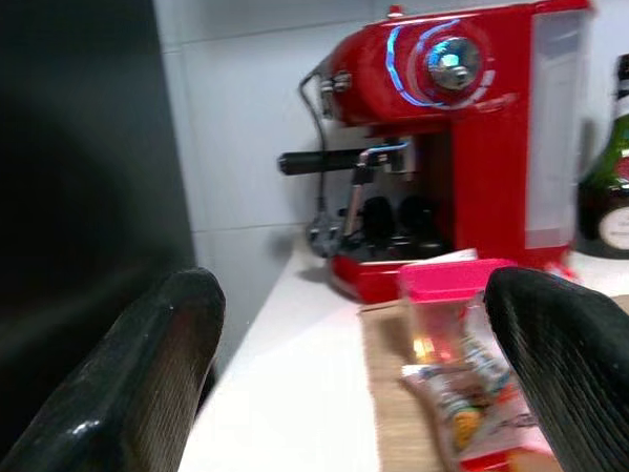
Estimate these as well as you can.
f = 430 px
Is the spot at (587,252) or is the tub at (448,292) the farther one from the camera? the spot at (587,252)
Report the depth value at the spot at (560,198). 40.5 centimetres
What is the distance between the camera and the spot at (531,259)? 41.3 centimetres
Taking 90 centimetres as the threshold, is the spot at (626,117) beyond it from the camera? no
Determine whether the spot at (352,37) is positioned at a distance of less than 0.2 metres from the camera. no
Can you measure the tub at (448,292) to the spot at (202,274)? 22.6 centimetres
